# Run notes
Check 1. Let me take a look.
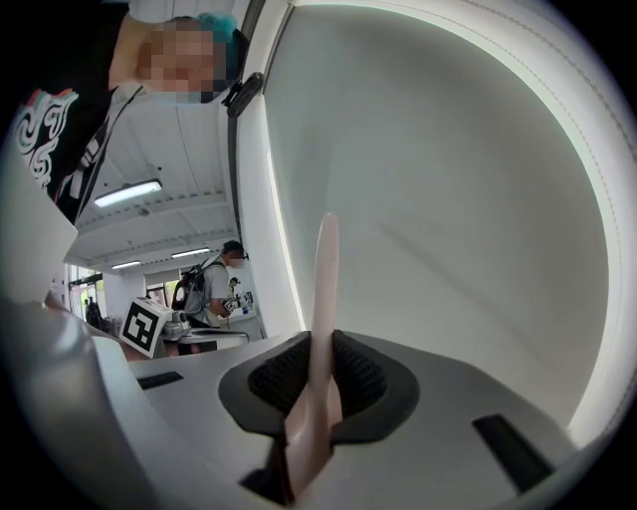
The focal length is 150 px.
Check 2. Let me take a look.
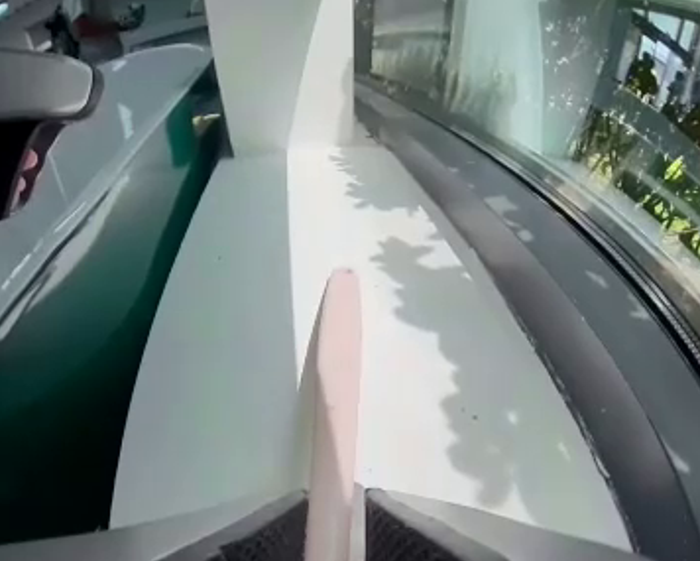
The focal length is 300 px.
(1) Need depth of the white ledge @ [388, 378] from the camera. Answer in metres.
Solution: 0.174
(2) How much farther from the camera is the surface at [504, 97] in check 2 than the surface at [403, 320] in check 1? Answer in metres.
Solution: 0.325
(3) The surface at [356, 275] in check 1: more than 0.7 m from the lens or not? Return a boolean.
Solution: false
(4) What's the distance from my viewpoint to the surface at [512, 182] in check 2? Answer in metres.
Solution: 0.291
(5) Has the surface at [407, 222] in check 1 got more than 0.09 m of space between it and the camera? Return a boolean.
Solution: true
